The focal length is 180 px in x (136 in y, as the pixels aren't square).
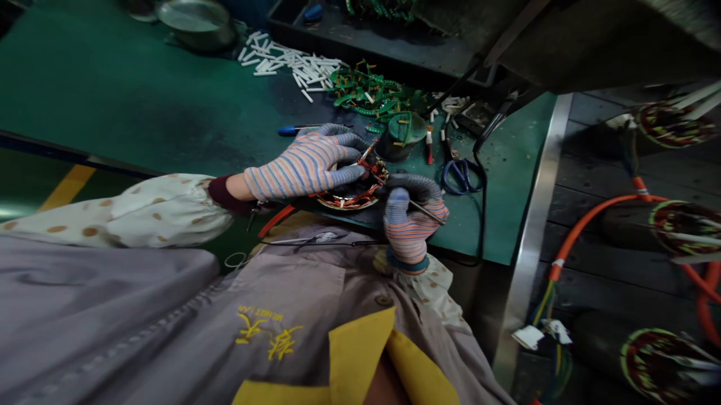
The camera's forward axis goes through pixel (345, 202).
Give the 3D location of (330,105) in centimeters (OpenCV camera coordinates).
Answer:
(-2.8, -24.4, 34.0)

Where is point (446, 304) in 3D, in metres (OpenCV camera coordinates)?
(0.172, 0.230, 0.303)

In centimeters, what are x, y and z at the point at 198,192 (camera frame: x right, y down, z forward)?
(-13.8, -1.3, 16.8)

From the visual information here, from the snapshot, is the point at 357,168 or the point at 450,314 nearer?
the point at 357,168

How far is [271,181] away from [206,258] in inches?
6.19

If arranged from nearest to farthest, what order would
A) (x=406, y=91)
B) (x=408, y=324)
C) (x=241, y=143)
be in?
(x=408, y=324), (x=241, y=143), (x=406, y=91)

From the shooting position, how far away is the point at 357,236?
0.41 metres

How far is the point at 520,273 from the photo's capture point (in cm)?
32.6

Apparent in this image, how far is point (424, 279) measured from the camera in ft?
0.88

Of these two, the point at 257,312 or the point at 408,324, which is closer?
the point at 257,312

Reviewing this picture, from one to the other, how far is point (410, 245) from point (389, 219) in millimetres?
64

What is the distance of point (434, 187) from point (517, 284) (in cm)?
33.2

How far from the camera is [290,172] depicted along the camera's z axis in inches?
6.89

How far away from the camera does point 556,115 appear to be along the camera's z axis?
14.93 inches

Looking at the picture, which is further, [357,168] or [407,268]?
[407,268]

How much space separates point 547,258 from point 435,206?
362 mm

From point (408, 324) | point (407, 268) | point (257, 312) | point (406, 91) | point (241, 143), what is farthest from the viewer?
point (406, 91)

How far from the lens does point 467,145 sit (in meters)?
0.35

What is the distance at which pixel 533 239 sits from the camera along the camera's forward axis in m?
0.34

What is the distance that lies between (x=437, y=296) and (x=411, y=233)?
16.6cm

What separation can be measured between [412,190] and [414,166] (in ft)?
0.54

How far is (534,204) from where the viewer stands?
0.35 meters

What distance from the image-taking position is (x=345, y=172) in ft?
0.65
